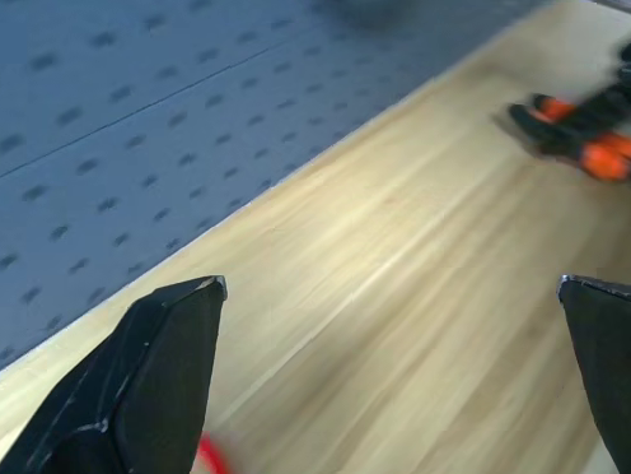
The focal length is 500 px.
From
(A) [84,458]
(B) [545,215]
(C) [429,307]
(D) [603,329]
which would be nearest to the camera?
(A) [84,458]

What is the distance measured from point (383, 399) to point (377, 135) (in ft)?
0.680

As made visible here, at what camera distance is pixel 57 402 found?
0.066m

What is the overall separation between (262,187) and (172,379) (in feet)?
0.857

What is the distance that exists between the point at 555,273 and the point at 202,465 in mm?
217

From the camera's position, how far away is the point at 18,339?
0.834 feet

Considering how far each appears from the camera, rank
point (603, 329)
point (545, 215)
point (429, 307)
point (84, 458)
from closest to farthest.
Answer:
point (84, 458), point (603, 329), point (429, 307), point (545, 215)

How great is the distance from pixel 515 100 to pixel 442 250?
187 millimetres

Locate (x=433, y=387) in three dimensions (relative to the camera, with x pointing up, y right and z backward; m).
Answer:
(-0.074, 0.058, -0.240)

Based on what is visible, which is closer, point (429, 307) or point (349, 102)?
point (429, 307)

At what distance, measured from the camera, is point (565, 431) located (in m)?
0.224

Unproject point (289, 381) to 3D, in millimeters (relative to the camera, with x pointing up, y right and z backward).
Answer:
(-71, -12, -245)

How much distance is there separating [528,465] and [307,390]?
4.18 inches

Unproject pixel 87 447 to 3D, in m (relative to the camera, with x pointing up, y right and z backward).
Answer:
(-0.026, -0.027, -0.062)

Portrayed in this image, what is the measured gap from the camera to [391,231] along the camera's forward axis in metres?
0.312

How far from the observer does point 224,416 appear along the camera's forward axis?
0.235 meters

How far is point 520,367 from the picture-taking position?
0.809 feet

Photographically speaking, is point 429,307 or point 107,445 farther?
point 429,307

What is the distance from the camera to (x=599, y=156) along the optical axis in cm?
33.5

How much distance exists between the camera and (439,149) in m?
0.365

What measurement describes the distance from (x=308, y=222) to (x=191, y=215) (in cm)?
7.0

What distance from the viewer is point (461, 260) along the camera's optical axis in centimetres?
29.5

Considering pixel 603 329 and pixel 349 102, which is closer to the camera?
pixel 603 329
